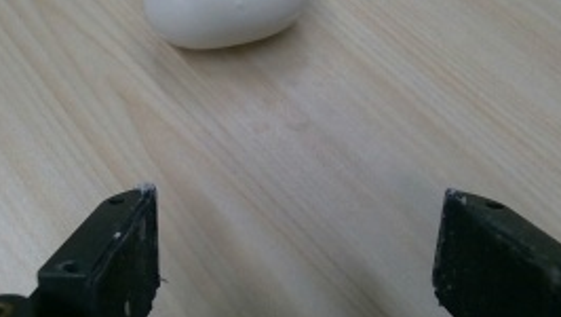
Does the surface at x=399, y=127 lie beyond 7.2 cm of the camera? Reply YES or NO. YES
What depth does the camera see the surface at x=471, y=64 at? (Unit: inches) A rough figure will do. about 6 in
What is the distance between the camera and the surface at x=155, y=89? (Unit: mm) about 148 mm
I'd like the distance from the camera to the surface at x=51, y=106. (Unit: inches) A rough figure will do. about 6 in
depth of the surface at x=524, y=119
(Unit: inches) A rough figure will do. about 6 in
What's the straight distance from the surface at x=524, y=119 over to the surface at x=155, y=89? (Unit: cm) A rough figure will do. about 12 cm
